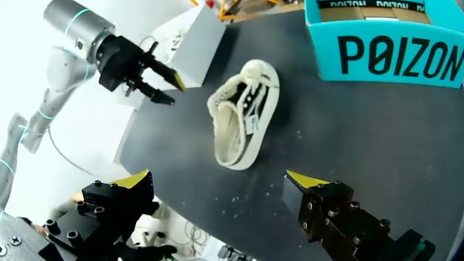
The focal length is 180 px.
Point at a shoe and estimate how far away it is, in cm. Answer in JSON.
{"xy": [245, 110], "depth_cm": 33.0}
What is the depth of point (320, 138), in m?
0.29
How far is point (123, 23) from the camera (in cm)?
141.5
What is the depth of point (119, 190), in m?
0.07
